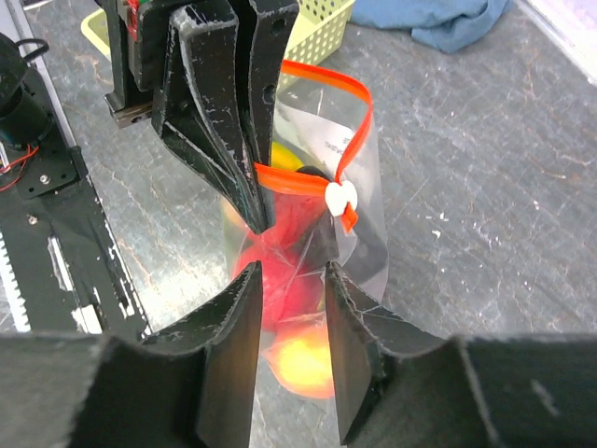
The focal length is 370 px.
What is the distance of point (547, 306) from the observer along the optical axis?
1.393ft

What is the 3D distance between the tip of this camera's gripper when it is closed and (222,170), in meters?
0.074

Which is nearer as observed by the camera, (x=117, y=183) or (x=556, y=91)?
(x=117, y=183)

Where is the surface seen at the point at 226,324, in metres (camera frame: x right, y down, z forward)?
(-0.017, 0.023, 0.084)

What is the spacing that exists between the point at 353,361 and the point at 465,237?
419 millimetres

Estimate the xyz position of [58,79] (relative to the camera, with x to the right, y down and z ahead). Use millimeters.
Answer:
(-339, -205, 509)

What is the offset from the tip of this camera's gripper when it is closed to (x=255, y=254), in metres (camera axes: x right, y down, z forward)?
(-0.025, 0.002, 0.081)

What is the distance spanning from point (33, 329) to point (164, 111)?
14.15 inches

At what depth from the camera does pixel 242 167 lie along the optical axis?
0.178 m

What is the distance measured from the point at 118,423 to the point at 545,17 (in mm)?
762

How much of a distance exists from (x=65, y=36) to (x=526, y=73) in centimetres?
68.8

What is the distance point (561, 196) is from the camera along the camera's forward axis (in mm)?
473

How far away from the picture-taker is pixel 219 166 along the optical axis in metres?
0.192

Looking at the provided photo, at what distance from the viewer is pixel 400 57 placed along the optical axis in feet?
1.773

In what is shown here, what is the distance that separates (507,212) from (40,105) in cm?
60.9

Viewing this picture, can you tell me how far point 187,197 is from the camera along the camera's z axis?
455 mm

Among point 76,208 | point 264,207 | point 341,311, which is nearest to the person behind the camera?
point 341,311

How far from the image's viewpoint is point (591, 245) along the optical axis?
0.452 meters

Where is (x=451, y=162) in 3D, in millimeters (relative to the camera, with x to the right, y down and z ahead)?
(205, -83, 484)

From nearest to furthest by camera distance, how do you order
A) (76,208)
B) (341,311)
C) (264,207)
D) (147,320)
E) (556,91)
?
(341,311)
(264,207)
(147,320)
(76,208)
(556,91)

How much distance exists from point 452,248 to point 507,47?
0.349 meters

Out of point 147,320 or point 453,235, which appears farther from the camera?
point 453,235

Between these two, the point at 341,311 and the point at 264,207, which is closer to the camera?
the point at 341,311

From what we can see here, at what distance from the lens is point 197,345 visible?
0.223ft

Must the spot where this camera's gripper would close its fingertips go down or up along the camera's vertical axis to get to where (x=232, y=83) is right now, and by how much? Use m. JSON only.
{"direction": "up", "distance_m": 0.075}

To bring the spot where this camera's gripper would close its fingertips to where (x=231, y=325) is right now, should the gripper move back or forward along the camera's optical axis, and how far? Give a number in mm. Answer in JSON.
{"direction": "back", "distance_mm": 66}

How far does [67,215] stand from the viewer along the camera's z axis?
442mm
